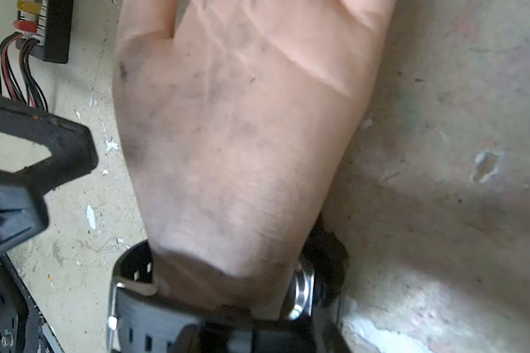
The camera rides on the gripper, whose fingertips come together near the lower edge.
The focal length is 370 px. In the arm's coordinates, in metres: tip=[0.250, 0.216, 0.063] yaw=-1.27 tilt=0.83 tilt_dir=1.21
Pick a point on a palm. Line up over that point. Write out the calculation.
Palm: pixel (244, 88)
Going straight down, the gripper lands at: (257, 344)
Error right in the picture ≈ -0.012 m
Error up in the picture ≈ 0.063 m
Picture right, in the arm's axes = (cos(yaw), sin(yaw)) = (cos(-1.27), sin(-1.27)) = (0.296, -0.955)
Picture up, in the arm's axes = (-sin(yaw), cos(yaw)) = (0.955, 0.296)
Move = error right × picture right + error up × picture up = -0.012 × (0.296, -0.955) + 0.063 × (0.955, 0.296) = (0.057, 0.030) m
Goal = tip + move = (0.250, 0.216) + (0.057, 0.030) = (0.307, 0.246) m
Length of the move = √(0.057² + 0.030²) = 0.064 m
Lined up before moving (within 0.02 m)? 0.064 ≥ 0.02, so no
